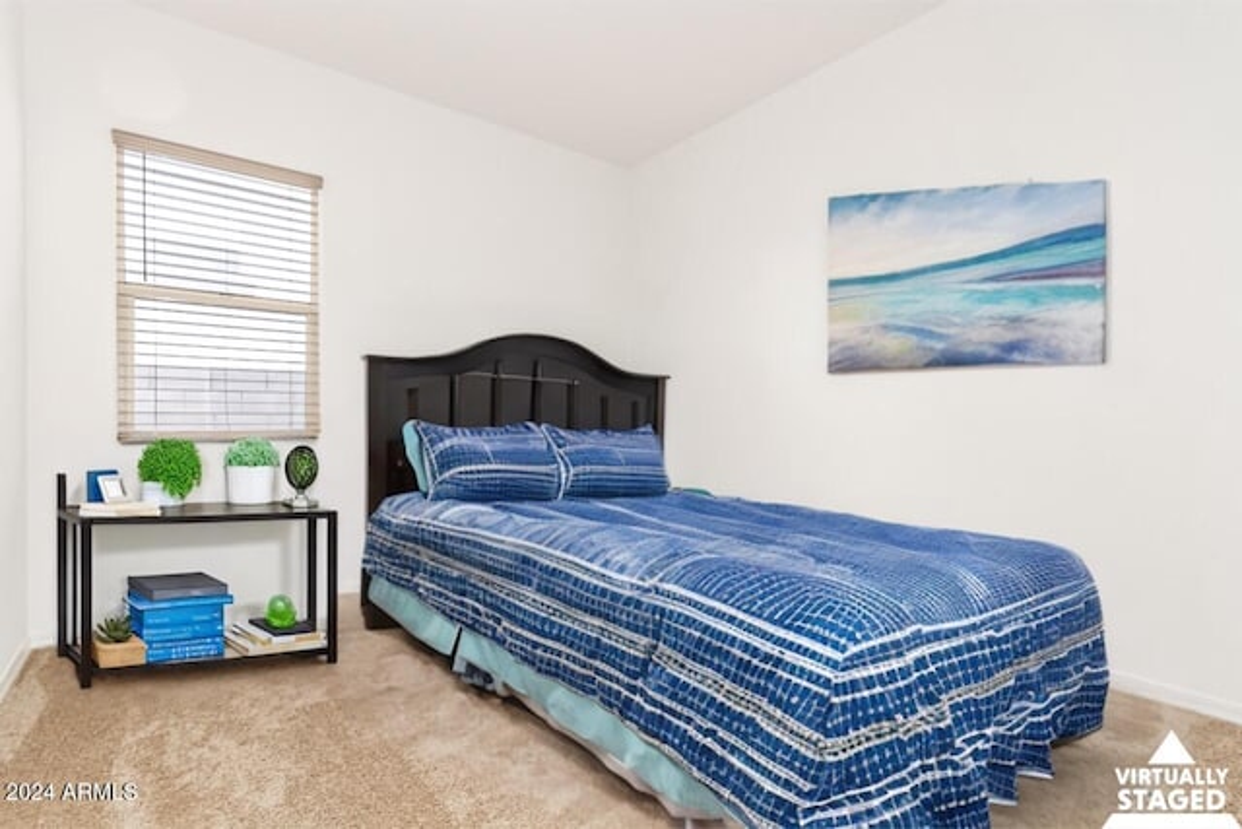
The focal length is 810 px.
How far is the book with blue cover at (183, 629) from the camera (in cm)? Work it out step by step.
Endpoints: (133, 631), (223, 627)
True size ≈ 30.4 cm
Apparent size = √((223 − 133)² + (631 − 627)²) = 90 px
Depth = focal length × true size / apparent size = 810 × 30.4 / 90 = 273.6 cm
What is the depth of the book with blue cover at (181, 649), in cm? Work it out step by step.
Endpoints: (145, 653), (225, 646)
True size ≈ 26.7 cm
Apparent size = √((225 − 145)² + (653 − 646)²) = 80 px
Depth = focal length × true size / apparent size = 810 × 26.7 / 80 = 270.3 cm
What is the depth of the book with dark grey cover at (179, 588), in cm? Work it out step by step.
Endpoints: (127, 590), (227, 584)
True size ≈ 34.6 cm
Apparent size = √((227 − 127)² + (590 − 584)²) = 100 px
Depth = focal length × true size / apparent size = 810 × 34.6 / 100 = 280.3 cm
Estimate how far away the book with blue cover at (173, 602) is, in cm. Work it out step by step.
Endpoints: (126, 602), (234, 601)
True size ≈ 36.4 cm
Apparent size = √((234 − 126)² + (602 − 601)²) = 108 px
Depth = focal length × true size / apparent size = 810 × 36.4 / 108 = 273.0 cm
